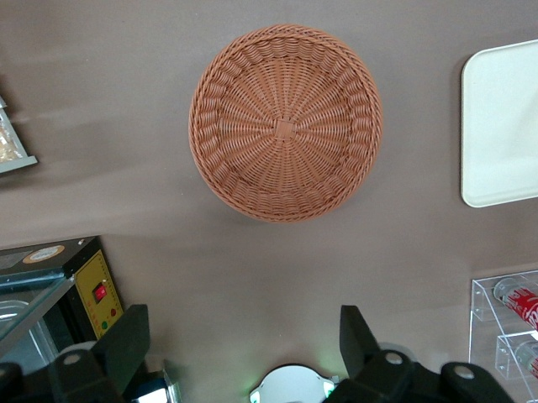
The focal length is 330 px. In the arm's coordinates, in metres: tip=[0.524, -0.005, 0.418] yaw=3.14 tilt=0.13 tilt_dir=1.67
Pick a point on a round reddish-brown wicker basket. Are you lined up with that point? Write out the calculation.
Round reddish-brown wicker basket: at (284, 119)
Spot straight below the gripper: (259, 167)
Gap right in the image ~ 0.043 m
Gap up in the image ~ 0.078 m
Image right, in the arm's axes = (cos(yaw), sin(yaw)) = (cos(3.14), sin(3.14)) = (-1.000, 0.002)
Image up, in the arm's axes = (-sin(yaw), cos(yaw)) = (-0.002, -1.000)
Move = gap right * image right + gap up * image up = 0.043 * (-1.000, 0.002) + 0.078 * (-0.002, -1.000) = (-0.043, -0.078) m
New position = tip + move = (0.524, -0.005) + (-0.043, -0.078) = (0.481, -0.083) m
Distance to move = sqrt((-0.043)**2 + (-0.078)**2) = 0.089 m
Lined up (within 0.02 m)? 0.089 >= 0.02, so no
